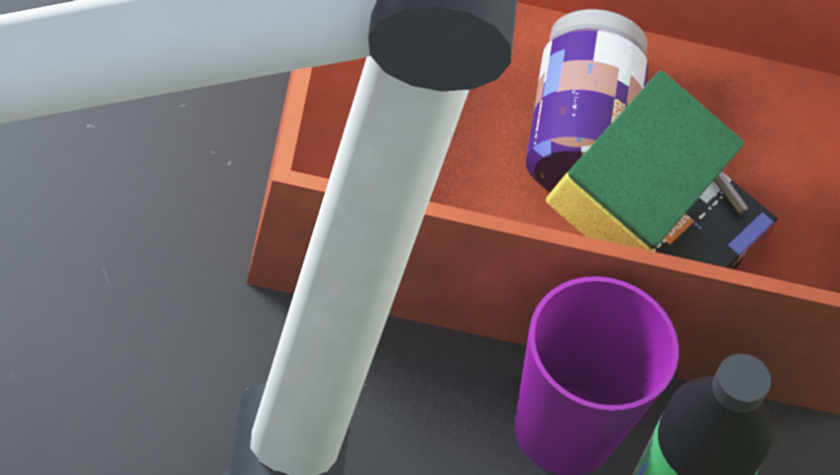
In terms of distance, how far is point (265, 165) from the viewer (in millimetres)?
2087

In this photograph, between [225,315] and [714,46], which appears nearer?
[225,315]

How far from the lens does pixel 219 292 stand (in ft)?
6.676

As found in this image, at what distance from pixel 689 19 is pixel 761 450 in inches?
15.23

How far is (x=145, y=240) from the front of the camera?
204.5 centimetres

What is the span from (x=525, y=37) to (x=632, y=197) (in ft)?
0.697

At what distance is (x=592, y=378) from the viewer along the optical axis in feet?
6.646

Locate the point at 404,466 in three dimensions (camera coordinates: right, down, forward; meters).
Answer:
(-0.009, 0.136, 1.995)

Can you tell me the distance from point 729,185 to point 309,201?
0.965 feet

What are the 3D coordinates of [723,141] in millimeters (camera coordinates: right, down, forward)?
(184, -59, 2038)

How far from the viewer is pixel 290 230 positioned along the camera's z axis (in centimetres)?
198.3

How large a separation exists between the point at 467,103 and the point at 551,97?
7.4 cm

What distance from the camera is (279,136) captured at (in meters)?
2.017

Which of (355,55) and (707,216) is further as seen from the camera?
(707,216)

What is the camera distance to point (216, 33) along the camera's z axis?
1471 mm

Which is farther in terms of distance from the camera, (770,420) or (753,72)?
(753,72)

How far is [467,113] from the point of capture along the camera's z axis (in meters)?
2.130
